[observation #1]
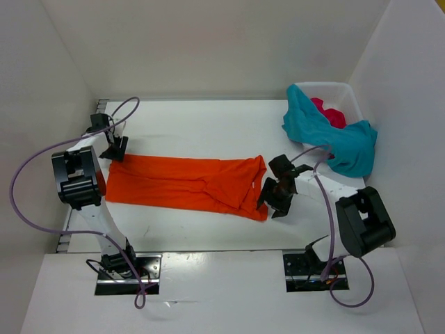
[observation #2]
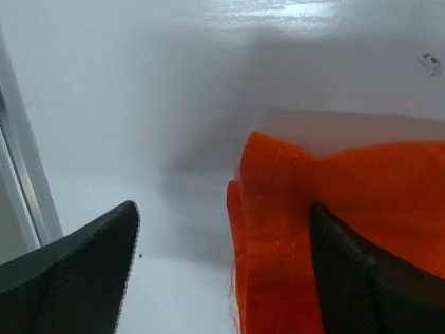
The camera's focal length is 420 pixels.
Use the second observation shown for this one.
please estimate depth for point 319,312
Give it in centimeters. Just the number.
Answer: 14.2
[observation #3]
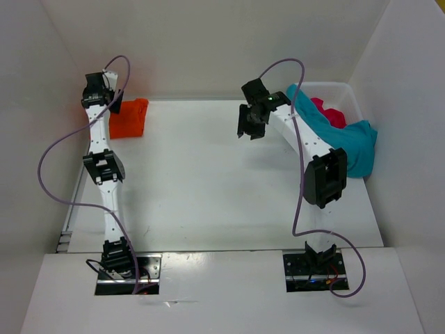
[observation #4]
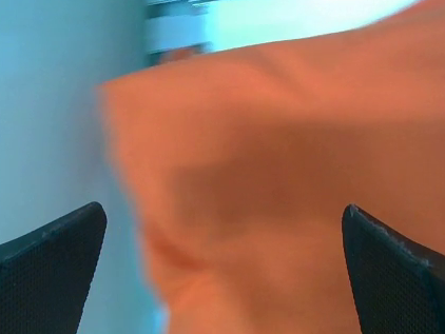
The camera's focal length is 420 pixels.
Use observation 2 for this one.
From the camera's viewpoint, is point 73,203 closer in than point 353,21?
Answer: nope
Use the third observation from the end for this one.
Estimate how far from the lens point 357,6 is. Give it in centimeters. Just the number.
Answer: 12.1
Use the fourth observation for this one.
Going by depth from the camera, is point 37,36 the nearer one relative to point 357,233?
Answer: nope
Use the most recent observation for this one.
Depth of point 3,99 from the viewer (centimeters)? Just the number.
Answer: 18.2
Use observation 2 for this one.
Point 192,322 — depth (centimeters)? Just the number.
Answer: 19.8
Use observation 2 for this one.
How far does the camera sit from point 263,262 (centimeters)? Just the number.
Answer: 14.5
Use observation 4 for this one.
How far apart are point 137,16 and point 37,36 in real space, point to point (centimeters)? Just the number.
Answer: 7.2
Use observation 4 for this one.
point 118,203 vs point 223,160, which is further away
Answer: point 118,203
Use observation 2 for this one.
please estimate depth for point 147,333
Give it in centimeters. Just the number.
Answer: 21.2
